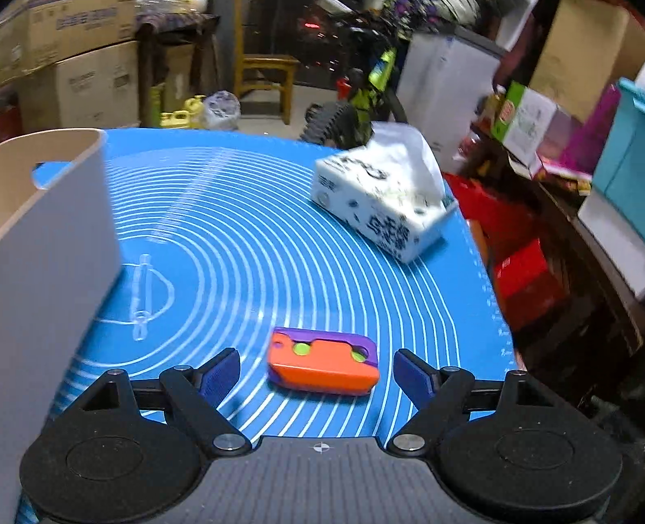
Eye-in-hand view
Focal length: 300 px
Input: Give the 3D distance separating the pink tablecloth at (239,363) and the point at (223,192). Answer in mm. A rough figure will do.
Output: I don't see any pink tablecloth in this image.
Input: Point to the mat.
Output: (241,241)
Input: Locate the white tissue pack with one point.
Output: (384,200)
